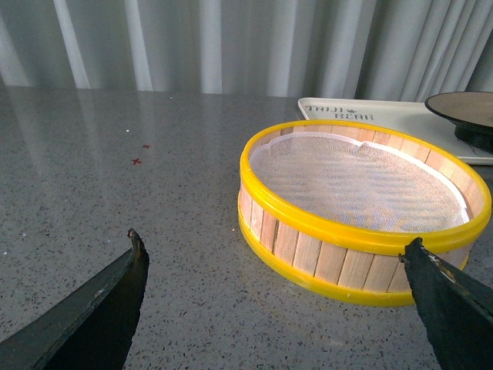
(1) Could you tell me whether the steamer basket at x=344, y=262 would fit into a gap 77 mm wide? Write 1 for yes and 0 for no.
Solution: 0
